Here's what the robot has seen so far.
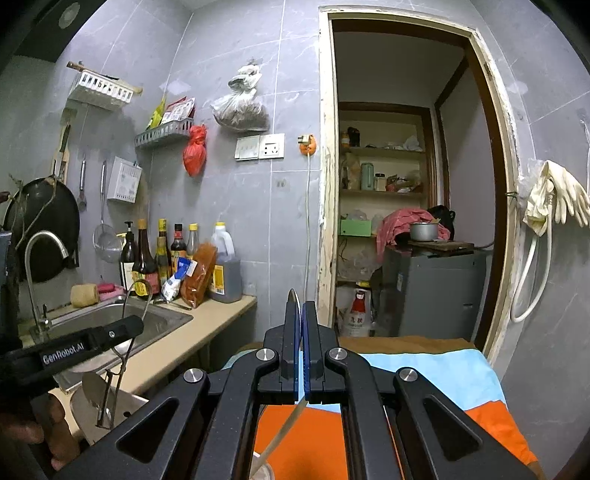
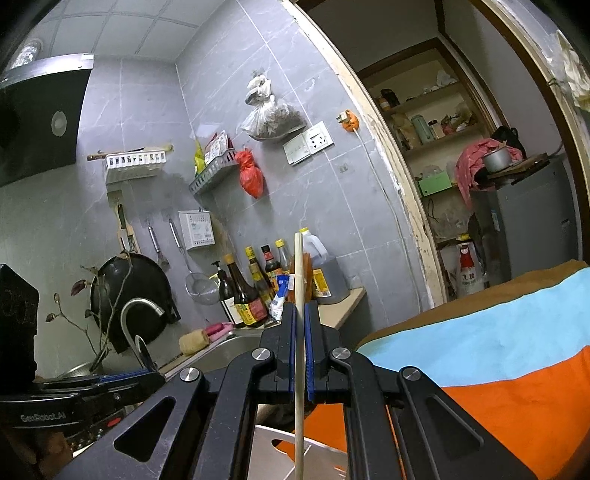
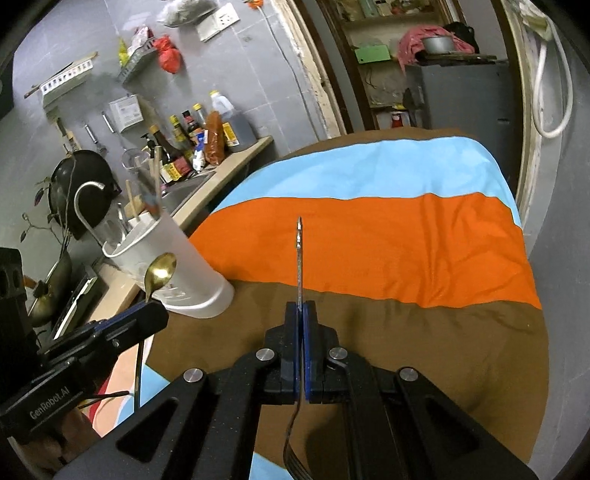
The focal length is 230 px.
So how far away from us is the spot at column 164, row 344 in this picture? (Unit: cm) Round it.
24 cm
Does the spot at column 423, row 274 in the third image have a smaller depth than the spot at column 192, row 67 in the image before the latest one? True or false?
true
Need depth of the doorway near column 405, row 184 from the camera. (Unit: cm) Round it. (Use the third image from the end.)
182 cm
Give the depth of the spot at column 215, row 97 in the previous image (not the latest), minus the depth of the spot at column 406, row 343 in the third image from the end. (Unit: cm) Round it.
49 cm
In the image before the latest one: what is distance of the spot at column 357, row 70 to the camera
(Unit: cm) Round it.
158 cm
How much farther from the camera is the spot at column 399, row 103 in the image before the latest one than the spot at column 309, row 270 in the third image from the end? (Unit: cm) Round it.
82 cm
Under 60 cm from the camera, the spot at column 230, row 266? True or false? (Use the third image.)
true
